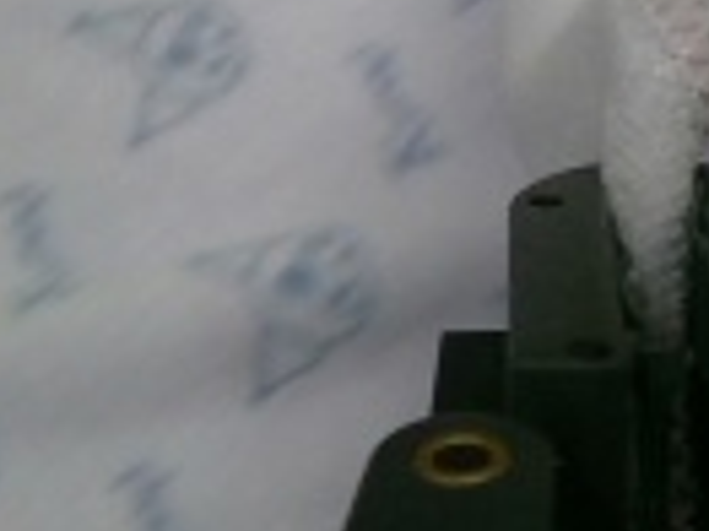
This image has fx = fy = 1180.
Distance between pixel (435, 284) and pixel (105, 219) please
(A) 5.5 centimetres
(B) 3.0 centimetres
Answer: A
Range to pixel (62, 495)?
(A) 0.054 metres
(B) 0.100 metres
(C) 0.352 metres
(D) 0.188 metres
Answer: D
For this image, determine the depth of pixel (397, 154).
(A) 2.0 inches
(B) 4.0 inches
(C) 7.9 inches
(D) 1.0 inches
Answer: C
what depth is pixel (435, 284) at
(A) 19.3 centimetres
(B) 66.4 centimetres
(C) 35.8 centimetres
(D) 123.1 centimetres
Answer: A
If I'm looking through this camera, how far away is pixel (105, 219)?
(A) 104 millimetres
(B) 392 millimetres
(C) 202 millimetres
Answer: C
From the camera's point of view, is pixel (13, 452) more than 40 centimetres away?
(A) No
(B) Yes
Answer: A
